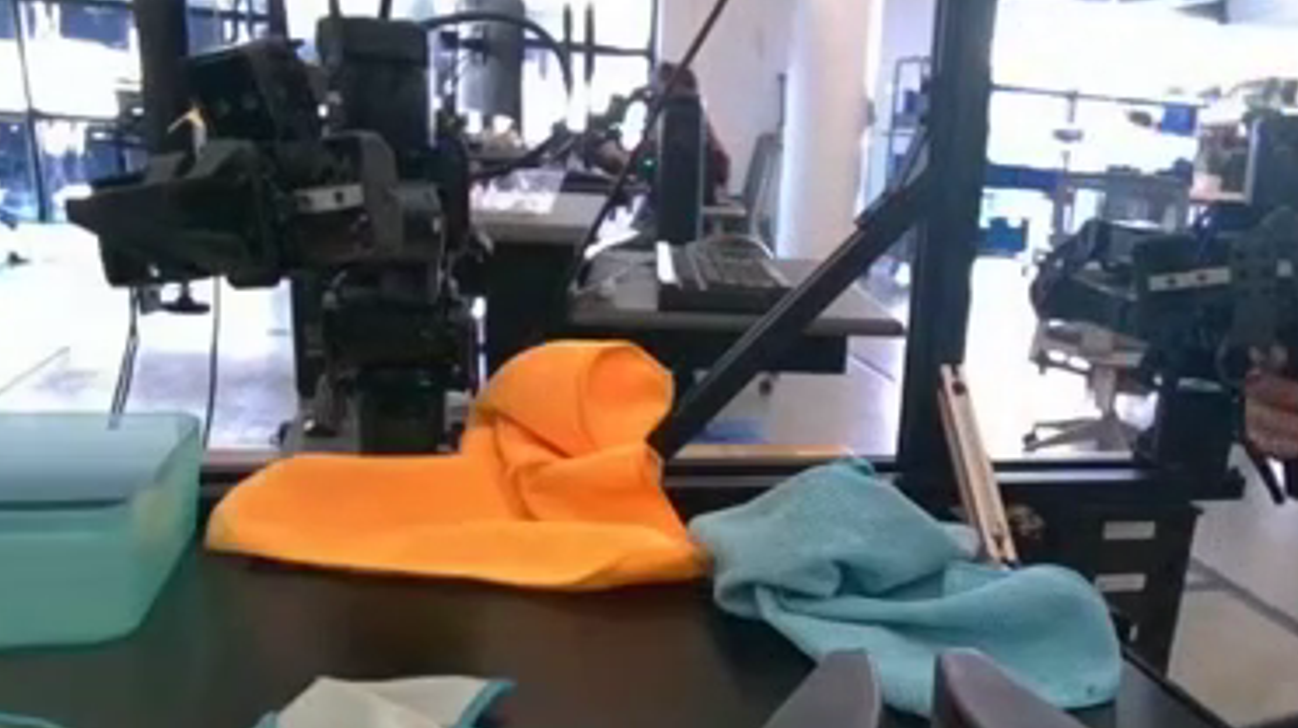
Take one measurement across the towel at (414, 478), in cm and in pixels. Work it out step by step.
Real span ≈ 24.0 cm
Edges: (228, 494), (654, 459)
Apparent span = √((654 − 228)² + (494 − 459)²) = 427 px
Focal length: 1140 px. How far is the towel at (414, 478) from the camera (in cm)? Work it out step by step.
Distance = focal length × real span / apparent span = 1140 × 24.0 / 427 = 64.1 cm
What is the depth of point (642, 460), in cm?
67.6
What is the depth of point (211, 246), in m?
0.508
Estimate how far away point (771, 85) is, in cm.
450.7
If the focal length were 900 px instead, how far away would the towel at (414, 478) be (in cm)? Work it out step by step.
Distance = focal length × real span / apparent span = 900 × 24.0 / 427 = 50.6 cm
